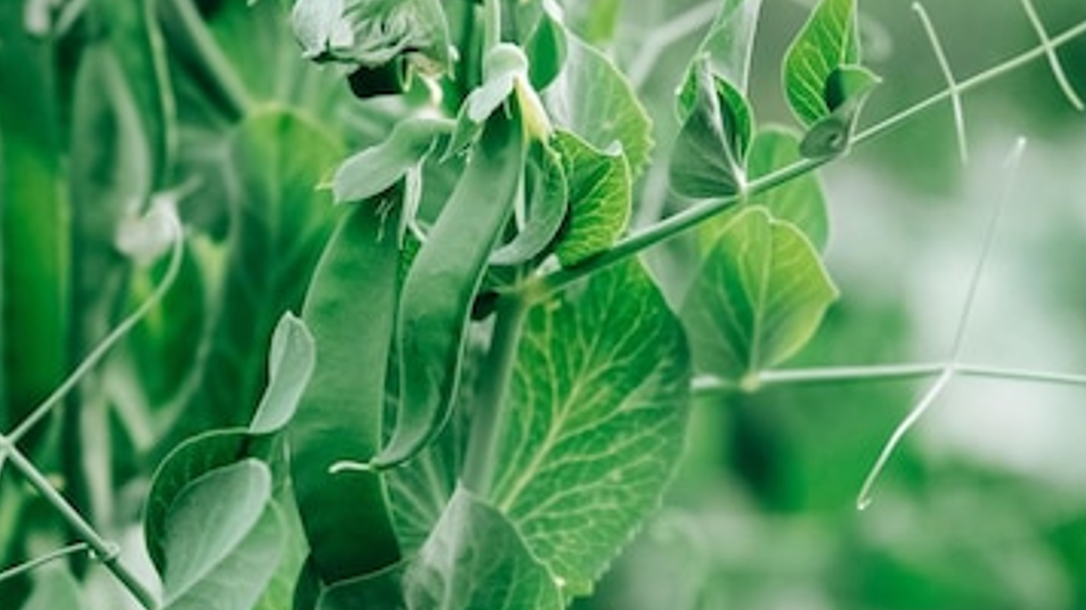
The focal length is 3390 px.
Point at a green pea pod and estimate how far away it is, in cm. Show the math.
Position in the image: (346, 398)
Opposite edges: (334, 581), (361, 202)
Apparent size = sqrt((361 - 334)^2 + (581 - 202)^2) = 380 px
Real size ≈ 6.7 cm
Distance from the camera = focal length * real size / apparent size = 3390 * 6.7 / 380 = 59.8 cm
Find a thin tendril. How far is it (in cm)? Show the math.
Position in the image: (959, 333)
Opposite edges: (867, 507), (1026, 141)
Apparent size = sqrt((1026 - 867)^2 + (507 - 141)^2) = 399 px
Real size ≈ 8.0 cm
Distance from the camera = focal length * real size / apparent size = 3390 * 8.0 / 399 = 68.0 cm
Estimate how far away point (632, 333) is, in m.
0.66
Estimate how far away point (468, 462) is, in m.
0.65
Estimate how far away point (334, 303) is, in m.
0.59
